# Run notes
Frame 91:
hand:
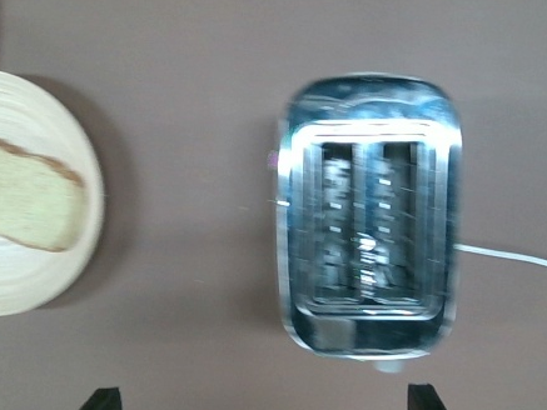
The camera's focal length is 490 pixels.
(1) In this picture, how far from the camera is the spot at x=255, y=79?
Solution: 59 cm
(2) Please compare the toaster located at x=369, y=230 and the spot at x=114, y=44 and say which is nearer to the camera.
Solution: The toaster located at x=369, y=230
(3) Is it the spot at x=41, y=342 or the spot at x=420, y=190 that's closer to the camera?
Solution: The spot at x=420, y=190
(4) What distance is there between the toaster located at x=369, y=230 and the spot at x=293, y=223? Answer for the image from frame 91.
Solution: 7 cm
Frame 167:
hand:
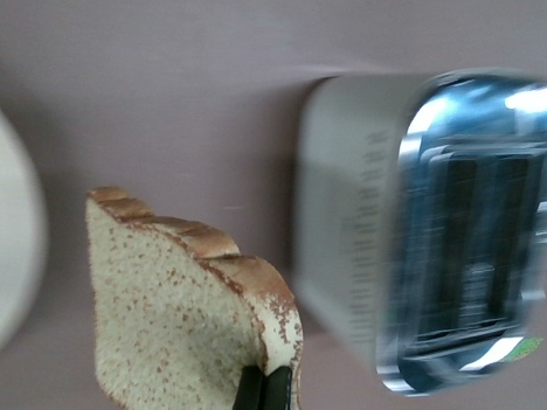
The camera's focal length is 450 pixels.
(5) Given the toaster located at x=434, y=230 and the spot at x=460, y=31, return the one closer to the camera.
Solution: The toaster located at x=434, y=230
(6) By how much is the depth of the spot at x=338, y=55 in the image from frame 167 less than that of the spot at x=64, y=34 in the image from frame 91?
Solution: 17 cm
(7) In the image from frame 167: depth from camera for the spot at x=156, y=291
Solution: 18 cm
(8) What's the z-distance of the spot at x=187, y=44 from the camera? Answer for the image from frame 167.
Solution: 39 cm
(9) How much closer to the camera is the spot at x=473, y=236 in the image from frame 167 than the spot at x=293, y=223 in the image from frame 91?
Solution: 9 cm
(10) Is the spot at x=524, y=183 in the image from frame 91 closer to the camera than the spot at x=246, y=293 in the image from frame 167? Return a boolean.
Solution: False
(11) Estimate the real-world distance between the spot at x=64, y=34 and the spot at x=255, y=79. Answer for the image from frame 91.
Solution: 24 cm
